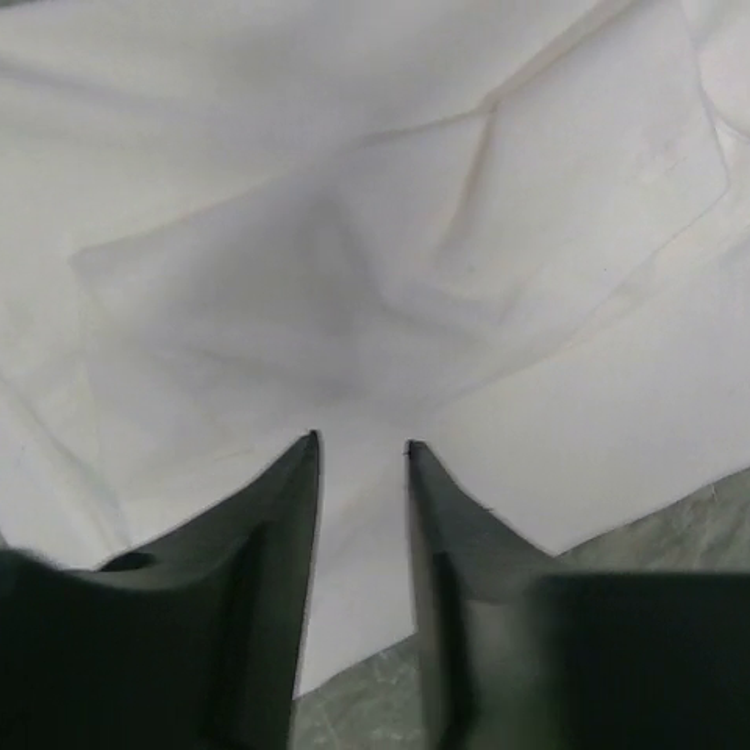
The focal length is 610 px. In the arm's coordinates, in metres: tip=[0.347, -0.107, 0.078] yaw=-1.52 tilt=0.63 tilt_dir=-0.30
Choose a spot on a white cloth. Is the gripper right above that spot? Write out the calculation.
White cloth: at (567, 242)
Going straight down, the gripper lands at: (324, 374)
Gap right in the picture ≈ 0.088 m
Gap up in the picture ≈ 0.044 m
Picture right, in the arm's axes = (cos(yaw), sin(yaw)) = (cos(-1.52), sin(-1.52)) = (0.051, -0.999)
Picture up, in the arm's axes = (-sin(yaw), cos(yaw)) = (0.999, 0.051)
Move = gap right × picture right + gap up × picture up = 0.088 × (0.051, -0.999) + 0.044 × (0.999, 0.051) = (0.048, -0.086) m
Goal = tip + move = (0.347, -0.107) + (0.048, -0.086) = (0.395, -0.193) m
Distance to move = √(0.048² + (-0.086)²) = 0.098 m
Lined up (within 0.02 m)? 0.098 ≥ 0.02, so no
